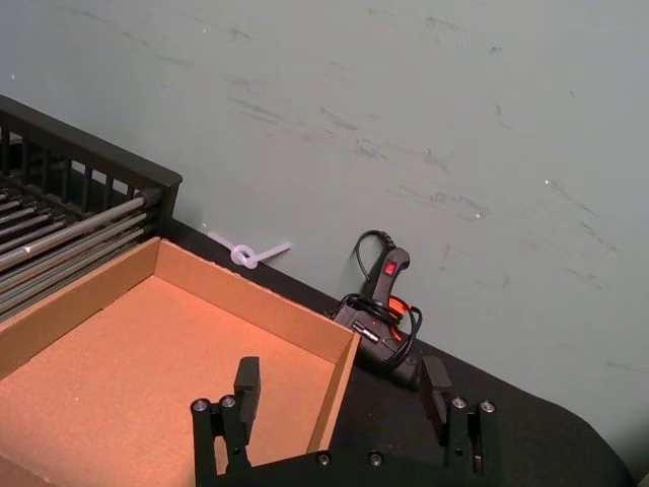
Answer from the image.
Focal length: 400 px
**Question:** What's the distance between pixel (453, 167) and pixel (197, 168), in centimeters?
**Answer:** 27.3 centimeters

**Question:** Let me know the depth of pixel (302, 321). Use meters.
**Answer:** 0.349 meters

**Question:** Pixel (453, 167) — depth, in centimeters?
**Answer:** 35.7 centimeters

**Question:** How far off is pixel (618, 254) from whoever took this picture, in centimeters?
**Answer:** 33.9 centimeters

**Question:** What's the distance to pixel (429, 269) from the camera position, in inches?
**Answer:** 15.7 inches

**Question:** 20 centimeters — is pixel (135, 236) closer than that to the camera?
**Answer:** No

